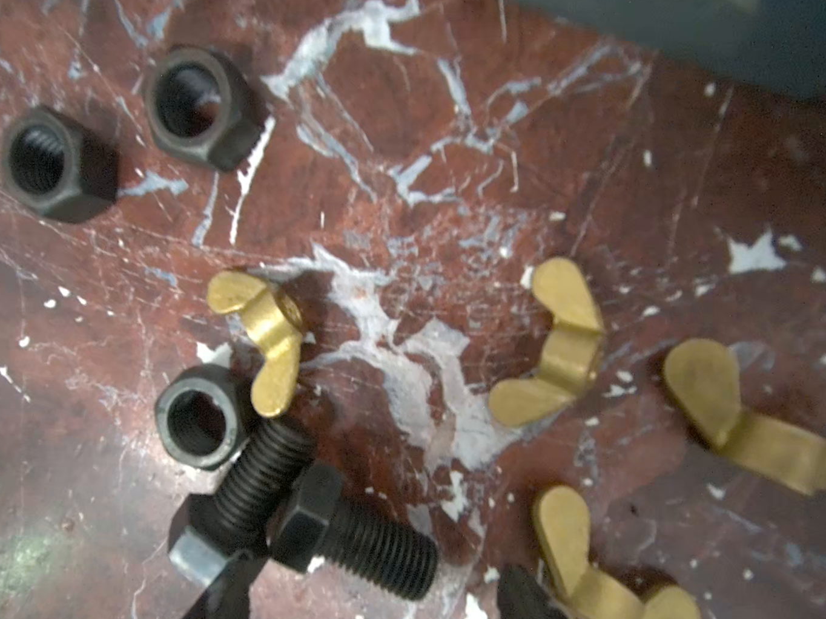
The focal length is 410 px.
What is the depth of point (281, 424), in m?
0.104
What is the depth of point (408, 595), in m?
0.102
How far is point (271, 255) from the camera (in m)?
0.113
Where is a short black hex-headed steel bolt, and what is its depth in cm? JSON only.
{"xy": [329, 526], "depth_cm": 9.5}
